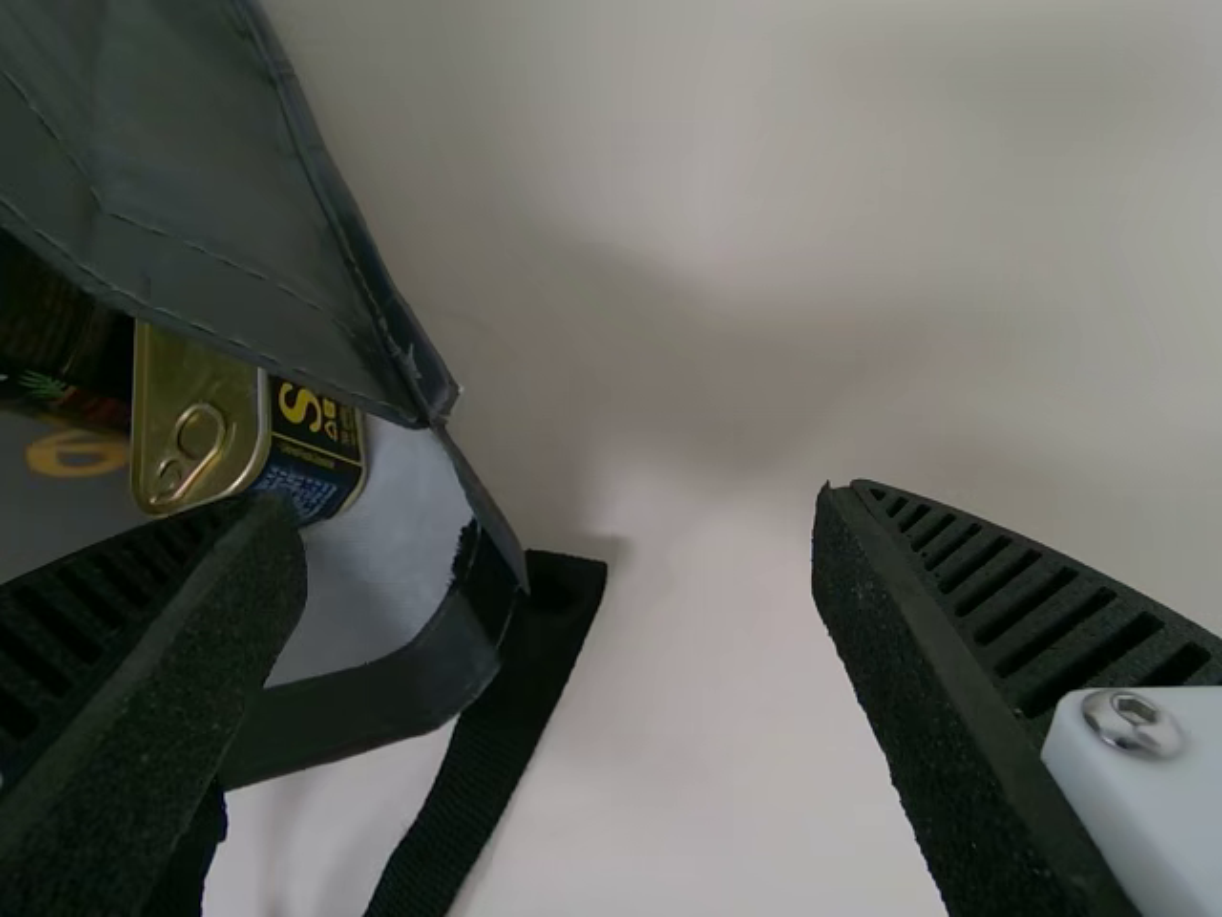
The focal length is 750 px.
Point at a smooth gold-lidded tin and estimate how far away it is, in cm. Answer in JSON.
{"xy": [222, 428], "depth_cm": 22.6}
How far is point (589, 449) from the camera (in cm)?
23.0
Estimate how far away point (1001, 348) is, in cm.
19.4
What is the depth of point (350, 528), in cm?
25.5
